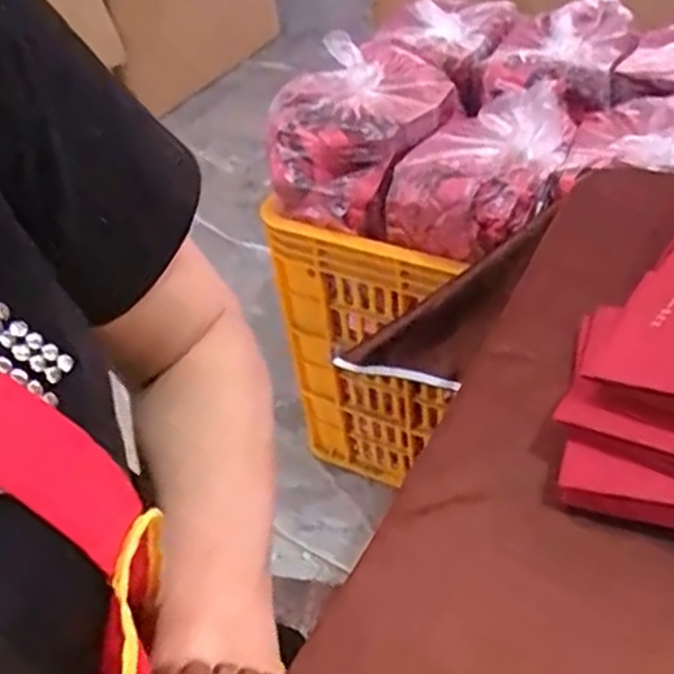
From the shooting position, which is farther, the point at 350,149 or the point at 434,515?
the point at 350,149

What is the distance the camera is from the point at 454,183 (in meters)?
0.71

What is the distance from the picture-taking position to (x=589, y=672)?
36.0cm

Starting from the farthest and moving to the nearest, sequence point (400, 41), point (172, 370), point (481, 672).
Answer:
1. point (400, 41)
2. point (481, 672)
3. point (172, 370)

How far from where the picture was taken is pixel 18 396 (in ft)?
0.67

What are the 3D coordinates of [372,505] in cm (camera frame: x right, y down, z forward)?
(4.8, 23.0, 108.1)

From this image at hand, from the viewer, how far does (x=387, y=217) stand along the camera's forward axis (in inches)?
30.81

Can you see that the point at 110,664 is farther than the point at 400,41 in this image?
No

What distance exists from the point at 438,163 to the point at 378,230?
0.10 meters

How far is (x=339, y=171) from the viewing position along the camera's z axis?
789 mm

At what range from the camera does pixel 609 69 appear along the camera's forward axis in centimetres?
85.5

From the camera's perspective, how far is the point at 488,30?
3.080ft

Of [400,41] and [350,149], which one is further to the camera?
[400,41]

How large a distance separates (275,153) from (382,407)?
353 mm

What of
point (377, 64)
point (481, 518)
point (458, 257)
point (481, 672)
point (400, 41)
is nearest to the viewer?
point (481, 672)

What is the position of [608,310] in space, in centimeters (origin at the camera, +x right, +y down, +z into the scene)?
(18.0, -1.7, 52.3)

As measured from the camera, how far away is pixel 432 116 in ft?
2.75

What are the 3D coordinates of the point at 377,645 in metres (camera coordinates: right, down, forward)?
(0.019, 0.147, 0.377)

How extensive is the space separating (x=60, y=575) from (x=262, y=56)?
2314 millimetres

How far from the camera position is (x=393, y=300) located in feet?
2.76

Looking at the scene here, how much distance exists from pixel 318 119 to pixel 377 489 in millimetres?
534

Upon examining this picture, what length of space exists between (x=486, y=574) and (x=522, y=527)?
0.03 m

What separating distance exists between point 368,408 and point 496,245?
0.35 metres
